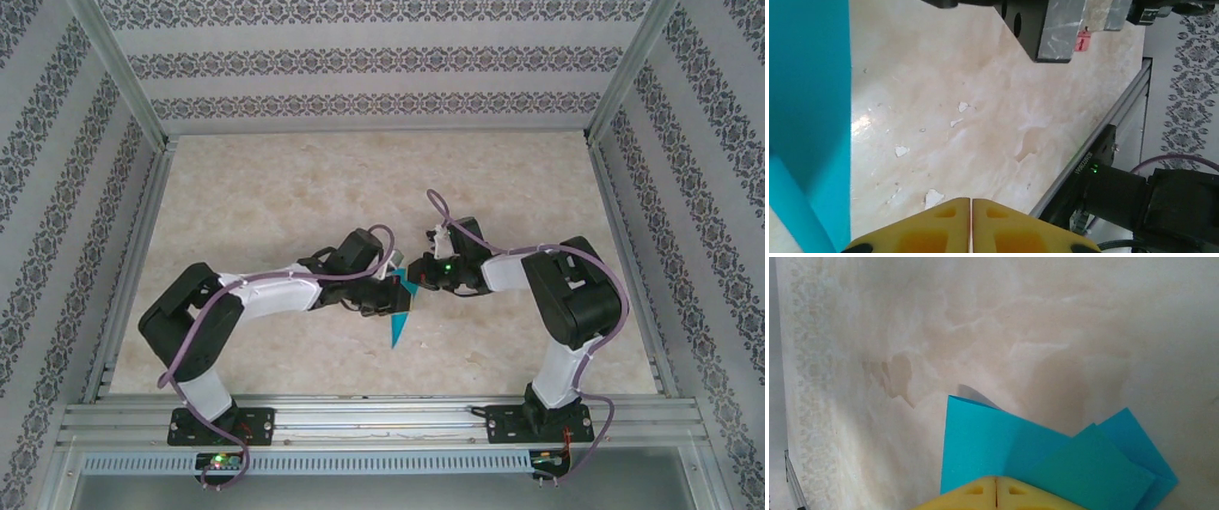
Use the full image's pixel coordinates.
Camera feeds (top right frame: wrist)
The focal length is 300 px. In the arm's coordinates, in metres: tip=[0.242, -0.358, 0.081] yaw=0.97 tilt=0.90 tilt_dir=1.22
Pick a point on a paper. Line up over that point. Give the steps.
Paper: pixel (799, 70)
Going straight down, the gripper lands at: (857, 154)
Gap right in the image ≈ -0.019 m
Gap up in the image ≈ 0.040 m
Image right, in the arm's axes = (cos(yaw), sin(yaw)) = (cos(0.97), sin(0.97)) = (0.565, 0.825)
Image up, in the arm's axes = (-sin(yaw), cos(yaw)) = (-0.825, 0.565)
Move = gap right · image right + gap up · image up = -0.019 · (0.565, 0.825) + 0.040 · (-0.825, 0.565) = (-0.044, 0.007) m
New position = tip + move = (0.242, -0.358) + (-0.044, 0.007) = (0.198, -0.351) m
Length of the move = √((-0.044)² + 0.007²) = 0.045 m
Lined up to begin with (within 0.02 m)? 0.045 ≥ 0.02, so no
